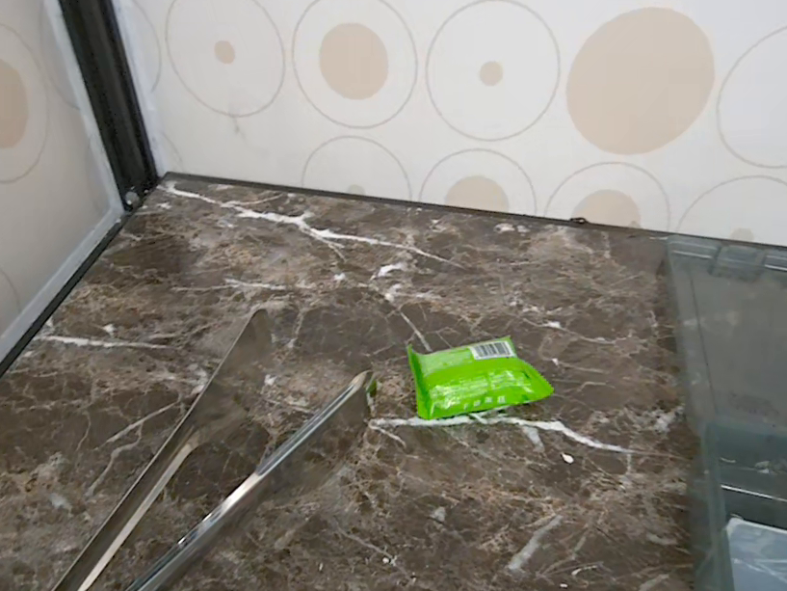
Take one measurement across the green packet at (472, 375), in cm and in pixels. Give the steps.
Actual span ≈ 7.2 cm
Opposite edges: (415, 383), (532, 367)
Span in pixels = √((532 − 415)² + (383 − 367)²) = 118 px
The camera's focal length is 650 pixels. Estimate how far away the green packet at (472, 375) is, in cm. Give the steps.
Depth = focal length × actual span / span in pixels = 650 × 7.2 / 118 = 39.7 cm
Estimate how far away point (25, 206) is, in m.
0.51
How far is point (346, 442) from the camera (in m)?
0.39
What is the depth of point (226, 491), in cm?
36.2
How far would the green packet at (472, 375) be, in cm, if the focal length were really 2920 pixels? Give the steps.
Depth = focal length × actual span / span in pixels = 2920 × 7.2 / 118 = 178.2 cm
